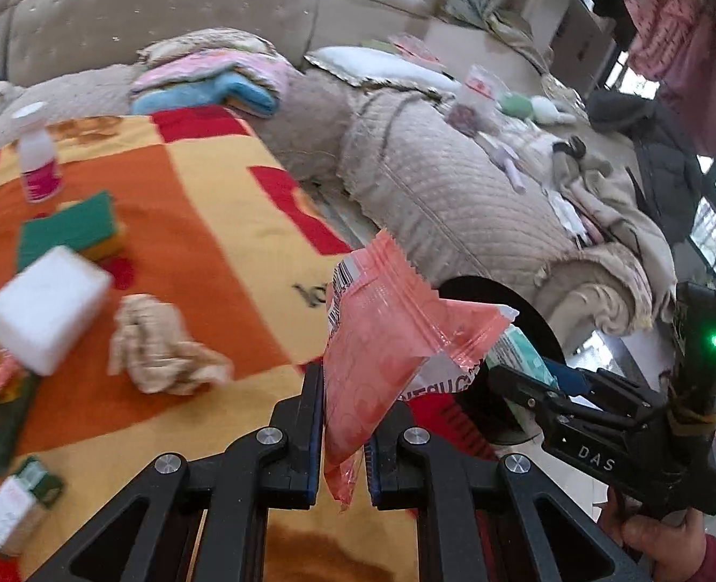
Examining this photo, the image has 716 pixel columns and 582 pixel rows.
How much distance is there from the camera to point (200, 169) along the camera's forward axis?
1.071 feet

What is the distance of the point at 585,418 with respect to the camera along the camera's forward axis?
0.442 ft

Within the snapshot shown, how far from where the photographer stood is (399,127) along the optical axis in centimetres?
100.5

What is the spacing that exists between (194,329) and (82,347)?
88 millimetres

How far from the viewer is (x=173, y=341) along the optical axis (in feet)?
0.552

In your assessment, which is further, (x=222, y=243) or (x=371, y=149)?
(x=371, y=149)

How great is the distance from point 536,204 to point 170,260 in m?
0.908

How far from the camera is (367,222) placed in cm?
116.8

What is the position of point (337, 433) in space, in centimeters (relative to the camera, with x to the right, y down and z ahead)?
(-0.5, 3.9, 8.4)

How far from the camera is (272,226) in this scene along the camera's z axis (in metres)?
0.296

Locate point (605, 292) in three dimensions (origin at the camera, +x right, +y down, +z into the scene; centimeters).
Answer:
(52.4, 0.2, 55.4)

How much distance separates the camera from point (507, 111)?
1.077 m

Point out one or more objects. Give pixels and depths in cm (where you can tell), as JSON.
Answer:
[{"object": "pink snack wrapper", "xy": [388, 341]}, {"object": "crumpled beige tissue", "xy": [163, 347], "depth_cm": 16.4}, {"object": "white block", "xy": [47, 309]}, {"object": "bin", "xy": [506, 297]}, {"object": "green sponge", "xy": [72, 228], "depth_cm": 18.8}, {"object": "small bottle", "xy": [39, 158]}]

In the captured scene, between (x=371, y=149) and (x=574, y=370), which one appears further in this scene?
(x=371, y=149)

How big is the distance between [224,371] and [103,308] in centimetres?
11.7

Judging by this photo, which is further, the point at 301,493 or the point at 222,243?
the point at 222,243

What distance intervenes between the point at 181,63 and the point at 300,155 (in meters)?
0.537

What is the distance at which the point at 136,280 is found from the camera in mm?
214
